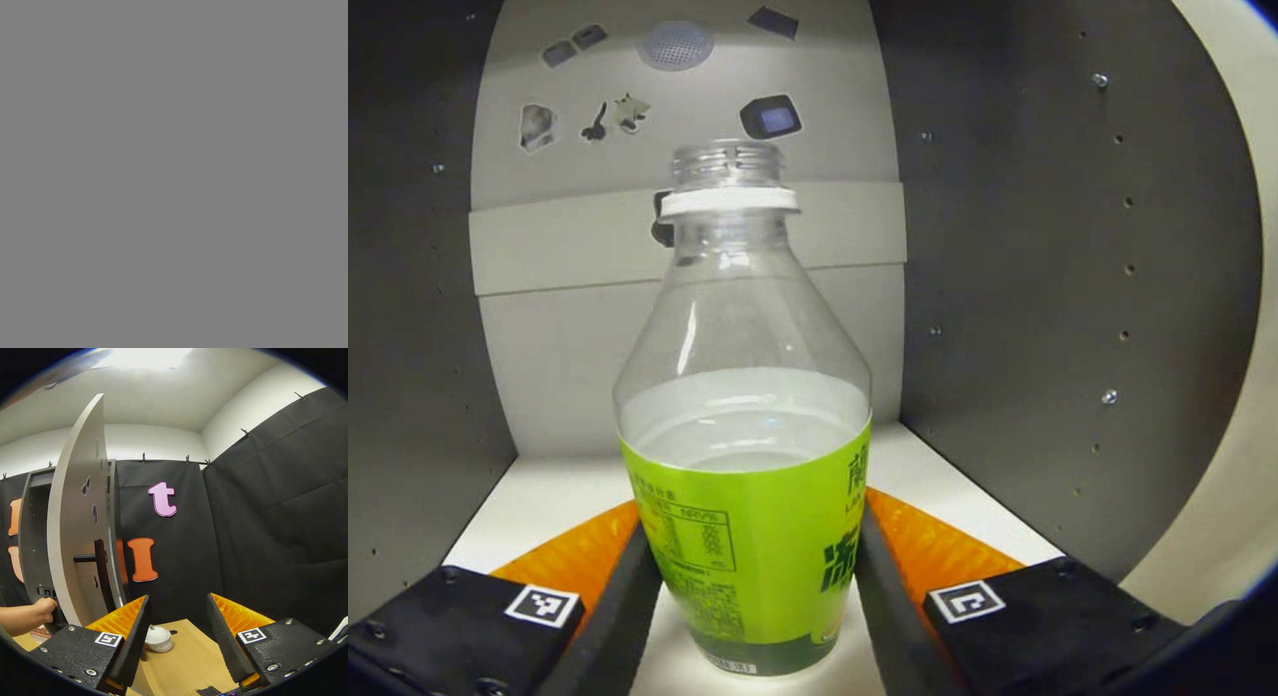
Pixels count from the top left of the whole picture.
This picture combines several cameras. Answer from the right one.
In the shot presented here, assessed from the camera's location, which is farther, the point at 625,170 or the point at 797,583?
the point at 625,170

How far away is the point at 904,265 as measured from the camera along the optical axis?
0.333 metres

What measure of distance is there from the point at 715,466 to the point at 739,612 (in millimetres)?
55

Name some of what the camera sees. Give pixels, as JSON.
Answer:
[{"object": "cabinet", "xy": [367, 353]}]

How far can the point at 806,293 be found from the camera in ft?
0.316

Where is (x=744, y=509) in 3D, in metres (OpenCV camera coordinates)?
(-0.013, 0.037, 0.077)

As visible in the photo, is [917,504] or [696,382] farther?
[917,504]

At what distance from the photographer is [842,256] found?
1.029 feet

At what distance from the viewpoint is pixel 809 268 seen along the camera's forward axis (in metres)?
0.309

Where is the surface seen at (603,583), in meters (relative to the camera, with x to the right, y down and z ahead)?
(-0.049, 0.071, 0.080)

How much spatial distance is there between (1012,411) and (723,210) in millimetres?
211

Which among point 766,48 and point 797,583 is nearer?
point 797,583

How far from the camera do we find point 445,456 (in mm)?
178

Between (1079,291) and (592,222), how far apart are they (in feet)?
1.013

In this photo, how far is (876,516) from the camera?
12.4 cm

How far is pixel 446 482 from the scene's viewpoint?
172 mm

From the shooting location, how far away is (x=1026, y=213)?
19.0cm

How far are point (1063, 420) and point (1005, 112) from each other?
187mm
